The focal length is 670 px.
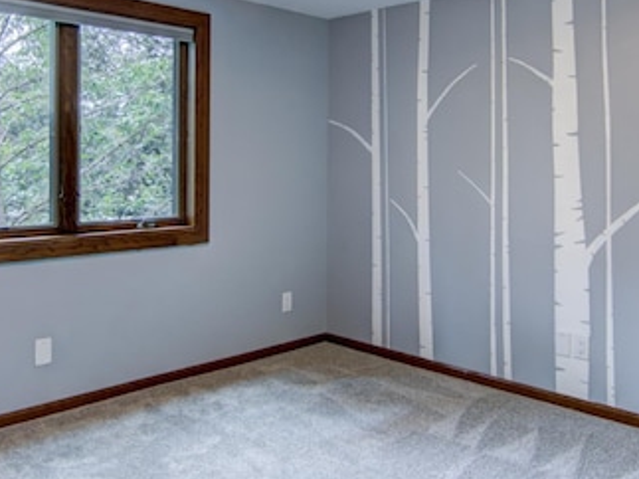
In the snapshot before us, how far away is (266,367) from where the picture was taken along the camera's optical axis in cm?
413

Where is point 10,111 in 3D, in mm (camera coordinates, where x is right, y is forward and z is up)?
(-1483, 3061, 611)

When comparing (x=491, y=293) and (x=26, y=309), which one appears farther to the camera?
(x=491, y=293)

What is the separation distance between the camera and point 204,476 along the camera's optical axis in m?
2.71

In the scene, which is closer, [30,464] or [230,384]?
[30,464]

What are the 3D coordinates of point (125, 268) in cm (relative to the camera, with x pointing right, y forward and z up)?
(-104, 353, -15)

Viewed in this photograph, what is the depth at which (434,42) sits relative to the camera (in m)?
4.03

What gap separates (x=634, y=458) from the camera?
10.1ft

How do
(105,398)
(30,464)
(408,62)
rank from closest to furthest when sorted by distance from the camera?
(30,464)
(105,398)
(408,62)

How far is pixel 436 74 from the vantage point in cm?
405

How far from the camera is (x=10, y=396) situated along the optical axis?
10.2 ft

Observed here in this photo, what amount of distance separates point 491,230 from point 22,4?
2.75 m

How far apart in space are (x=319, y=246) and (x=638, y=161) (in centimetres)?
207

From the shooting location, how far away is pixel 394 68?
423 centimetres

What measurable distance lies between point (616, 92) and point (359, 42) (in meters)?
1.67

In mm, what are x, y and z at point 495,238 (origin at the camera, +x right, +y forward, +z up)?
(981, 3900, 19)

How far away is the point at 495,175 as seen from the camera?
3.86 m

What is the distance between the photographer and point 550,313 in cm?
373

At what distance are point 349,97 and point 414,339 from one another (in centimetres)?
163

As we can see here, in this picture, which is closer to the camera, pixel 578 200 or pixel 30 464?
pixel 30 464

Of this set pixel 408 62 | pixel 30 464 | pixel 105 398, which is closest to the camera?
pixel 30 464

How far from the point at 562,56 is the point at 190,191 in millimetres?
2145

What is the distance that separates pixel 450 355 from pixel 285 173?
1.51 metres
